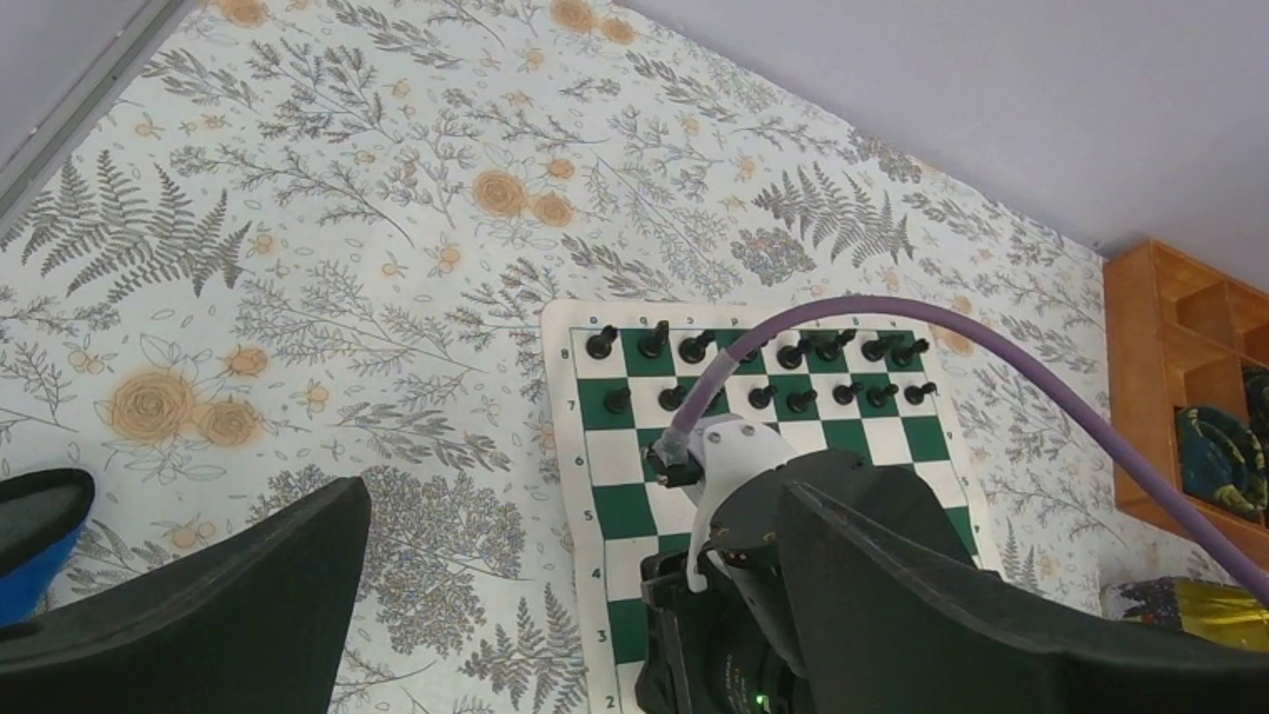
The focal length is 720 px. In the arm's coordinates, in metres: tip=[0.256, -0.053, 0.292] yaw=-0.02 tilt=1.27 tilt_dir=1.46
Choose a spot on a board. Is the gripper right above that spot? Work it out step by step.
Board: at (627, 516)
Going straight down, the gripper lands at: (433, 621)
Error right in the picture ~ 0.118 m
Error up in the picture ~ 0.068 m
Picture right, in the arm's axes = (cos(yaw), sin(yaw)) = (cos(-0.02), sin(-0.02)) = (1.000, -0.020)
Picture up, in the arm's axes = (-sin(yaw), cos(yaw)) = (0.020, 1.000)
Move = error right * picture right + error up * picture up = 0.118 * (1.000, -0.020) + 0.068 * (0.020, 1.000) = (0.119, 0.066) m
Goal = tip + move = (0.256, -0.053) + (0.119, 0.066) = (0.375, 0.013) m
Distance to move = sqrt(0.119**2 + 0.066**2) = 0.136 m
Lined up (within 0.02 m)? 0.136 >= 0.02, so no
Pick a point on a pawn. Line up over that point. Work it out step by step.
Pawn: at (844, 392)
Going straight down, the gripper lands at: (433, 621)
Error right in the picture ~ 0.290 m
Error up in the picture ~ 0.173 m
Picture right, in the arm's axes = (cos(yaw), sin(yaw)) = (cos(-0.02), sin(-0.02)) = (1.000, -0.020)
Picture up, in the arm's axes = (-sin(yaw), cos(yaw)) = (0.020, 1.000)
Move = error right * picture right + error up * picture up = 0.290 * (1.000, -0.020) + 0.173 * (0.020, 1.000) = (0.293, 0.167) m
Goal = tip + move = (0.256, -0.053) + (0.293, 0.167) = (0.549, 0.114) m
Distance to move = sqrt(0.293**2 + 0.167**2) = 0.337 m
Lined up before moving (within 0.02 m)? 0.337 >= 0.02, so no
